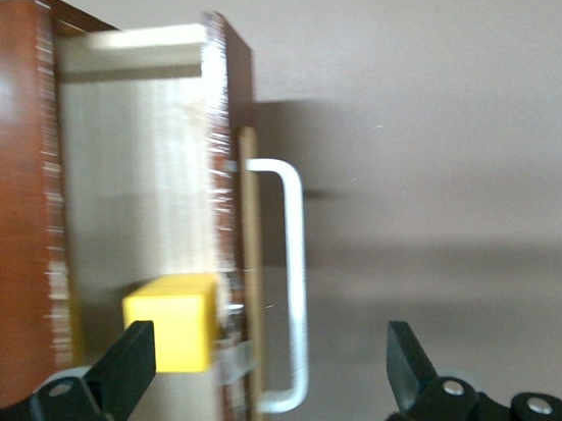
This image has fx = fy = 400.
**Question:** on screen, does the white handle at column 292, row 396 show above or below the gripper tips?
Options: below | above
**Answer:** below

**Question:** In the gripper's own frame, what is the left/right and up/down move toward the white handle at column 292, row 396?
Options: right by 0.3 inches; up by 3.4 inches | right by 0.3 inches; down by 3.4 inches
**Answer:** right by 0.3 inches; down by 3.4 inches

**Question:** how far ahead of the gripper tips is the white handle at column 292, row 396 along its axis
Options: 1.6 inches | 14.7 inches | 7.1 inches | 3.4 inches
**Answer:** 3.4 inches

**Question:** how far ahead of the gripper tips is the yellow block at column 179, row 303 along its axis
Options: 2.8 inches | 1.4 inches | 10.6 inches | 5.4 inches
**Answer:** 2.8 inches

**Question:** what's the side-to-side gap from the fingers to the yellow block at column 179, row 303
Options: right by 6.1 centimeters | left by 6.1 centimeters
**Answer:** left by 6.1 centimeters

